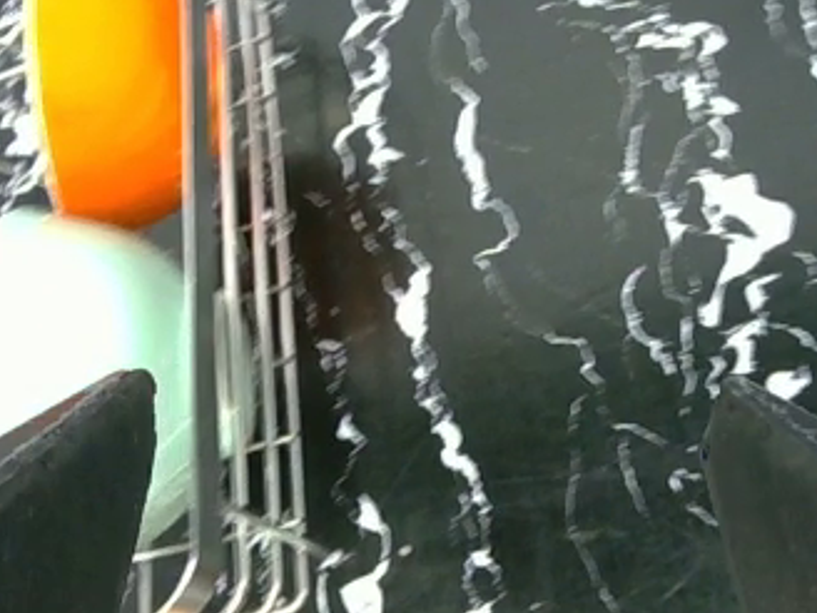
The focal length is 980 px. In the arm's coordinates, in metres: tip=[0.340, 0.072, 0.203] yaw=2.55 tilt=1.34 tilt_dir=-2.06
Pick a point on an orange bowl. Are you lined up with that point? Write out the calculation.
Orange bowl: pixel (103, 13)
Spot straight below the gripper: (664, 577)
Gap right in the image: about -0.137 m
Gap up in the image: about 0.167 m
Image right, in the arm's axes = (cos(yaw), sin(yaw)) = (cos(2.55), sin(2.55)) = (-0.830, 0.558)
Image up, in the arm's axes = (-sin(yaw), cos(yaw)) = (-0.558, -0.830)
Move = gap right * image right + gap up * image up = -0.137 * (-0.830, 0.558) + 0.167 * (-0.558, -0.830) = (0.021, -0.215) m
Target = tip + move = (0.340, 0.072) + (0.021, -0.215) = (0.361, -0.143) m
Distance to move = sqrt(0.021^2 + (-0.215)^2) = 0.216 m
Lined up (within 0.02 m)? 0.216 >= 0.02, so no
